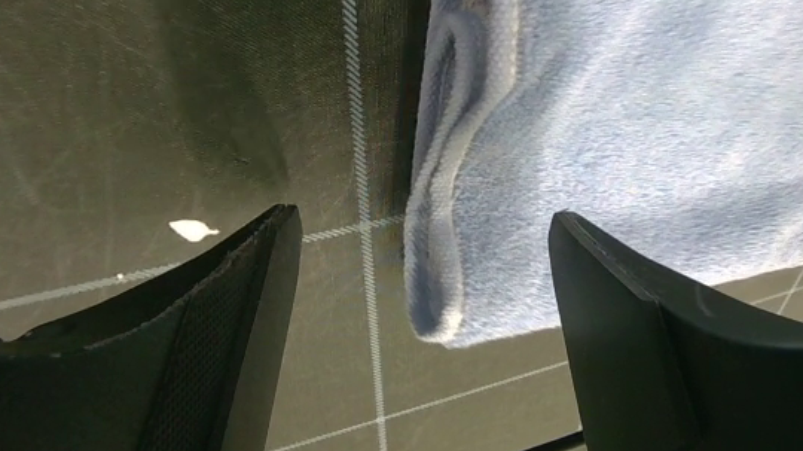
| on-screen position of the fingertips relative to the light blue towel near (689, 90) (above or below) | below |
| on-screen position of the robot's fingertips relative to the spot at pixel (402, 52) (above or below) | below |
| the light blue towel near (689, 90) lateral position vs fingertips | right by 7.0 centimetres |
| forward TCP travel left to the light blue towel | 2.7 centimetres |
